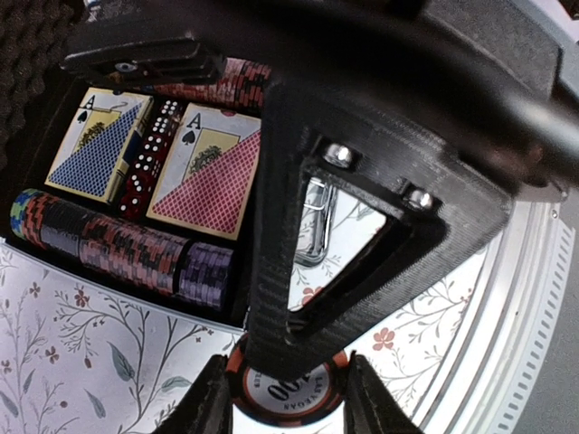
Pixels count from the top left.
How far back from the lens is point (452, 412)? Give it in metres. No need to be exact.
around 0.20 m
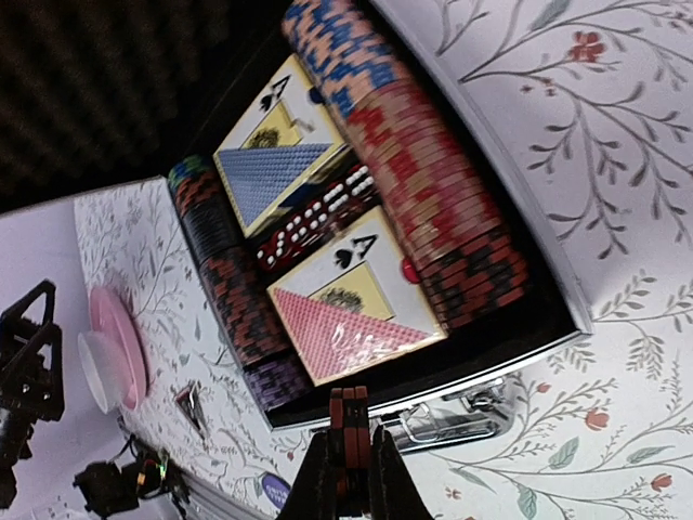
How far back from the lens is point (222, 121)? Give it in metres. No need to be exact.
around 0.21 m
